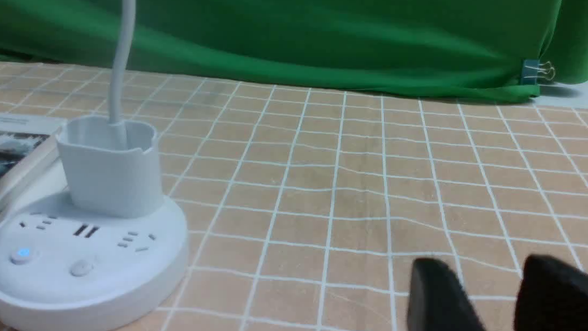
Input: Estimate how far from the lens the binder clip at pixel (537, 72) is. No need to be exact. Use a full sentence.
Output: The camera is separated from the binder clip at pixel (537, 72) by 63 centimetres.
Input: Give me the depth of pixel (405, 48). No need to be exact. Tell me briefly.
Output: The distance from the camera to pixel (405, 48) is 62 centimetres.
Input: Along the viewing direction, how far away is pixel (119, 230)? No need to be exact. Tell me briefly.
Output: The distance from the camera to pixel (119, 230) is 35 centimetres.
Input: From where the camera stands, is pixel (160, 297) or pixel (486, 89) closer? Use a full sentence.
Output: Of pixel (160, 297) and pixel (486, 89), the one in front from the camera's view is pixel (160, 297).
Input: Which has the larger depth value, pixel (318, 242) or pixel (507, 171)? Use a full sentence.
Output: Of pixel (318, 242) and pixel (507, 171), the one sitting further away is pixel (507, 171).
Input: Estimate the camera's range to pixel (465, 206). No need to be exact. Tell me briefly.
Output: The scene depth at pixel (465, 206) is 43 centimetres.
